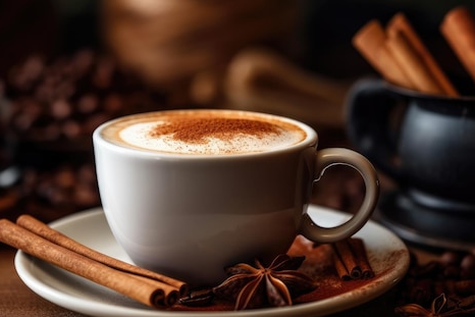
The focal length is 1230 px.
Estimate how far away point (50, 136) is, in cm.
73.6
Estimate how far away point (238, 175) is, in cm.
49.3
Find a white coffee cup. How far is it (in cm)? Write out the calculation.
Position in the image: (214, 189)
Edge pixels: (100, 187), (377, 189)
Apparent size = √((377 - 100)² + (189 - 187)²) = 277 px
Real size ≈ 11.4 cm
Depth = focal length · real size / apparent size = 1230 · 11.4 / 277 = 50.6 cm
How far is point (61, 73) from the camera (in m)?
0.83
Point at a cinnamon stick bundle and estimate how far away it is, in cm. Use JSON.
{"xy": [90, 262], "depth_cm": 51.4}
